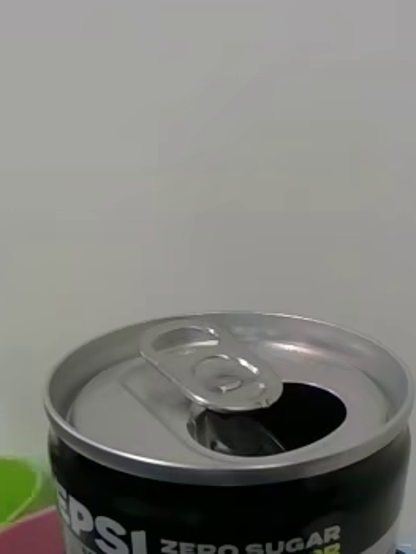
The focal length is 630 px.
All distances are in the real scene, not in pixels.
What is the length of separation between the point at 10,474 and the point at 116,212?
237mm

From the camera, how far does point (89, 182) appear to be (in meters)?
0.403

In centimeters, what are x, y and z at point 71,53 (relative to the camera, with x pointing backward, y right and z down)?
(-39.6, -8.2, -13.5)

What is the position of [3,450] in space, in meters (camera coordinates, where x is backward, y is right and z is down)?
(-0.483, -0.161, 0.137)

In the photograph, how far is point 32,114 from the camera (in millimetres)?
414

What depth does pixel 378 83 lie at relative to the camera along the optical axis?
32.0cm

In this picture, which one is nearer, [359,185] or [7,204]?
[359,185]

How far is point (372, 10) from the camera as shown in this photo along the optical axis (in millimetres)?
319

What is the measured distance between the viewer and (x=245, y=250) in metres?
0.362

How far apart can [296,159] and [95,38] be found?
0.146 meters

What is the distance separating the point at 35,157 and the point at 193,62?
124 millimetres

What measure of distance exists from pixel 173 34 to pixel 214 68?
0.033 m

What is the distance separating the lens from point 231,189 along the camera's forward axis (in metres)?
0.361

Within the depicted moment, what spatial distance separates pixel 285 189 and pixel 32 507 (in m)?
0.277

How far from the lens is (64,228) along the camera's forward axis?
0.416 m

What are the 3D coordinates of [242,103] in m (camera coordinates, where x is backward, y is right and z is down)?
(-0.352, 0.019, -0.094)

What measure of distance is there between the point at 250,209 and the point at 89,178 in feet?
0.363

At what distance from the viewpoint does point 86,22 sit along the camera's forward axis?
39.1 cm

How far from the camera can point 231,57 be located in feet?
1.157

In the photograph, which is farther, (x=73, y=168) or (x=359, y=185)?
(x=73, y=168)
